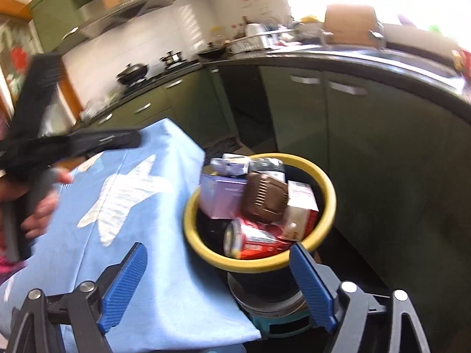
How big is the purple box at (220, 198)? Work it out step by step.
Real size: about 5.9 cm
Edge pixels: (219, 218), (223, 176)
Size in pixels = sqrt((223 - 219)^2 + (218 - 176)^2) = 42 px
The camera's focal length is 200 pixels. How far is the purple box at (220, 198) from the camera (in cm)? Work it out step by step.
Distance = focal length * real size / size in pixels = 200 * 5.9 / 42 = 28.1 cm
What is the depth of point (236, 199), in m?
0.29
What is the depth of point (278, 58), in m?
0.61
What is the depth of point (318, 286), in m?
0.07
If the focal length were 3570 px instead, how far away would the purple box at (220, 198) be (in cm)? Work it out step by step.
Distance = focal length * real size / size in pixels = 3570 * 5.9 / 42 = 501.5 cm
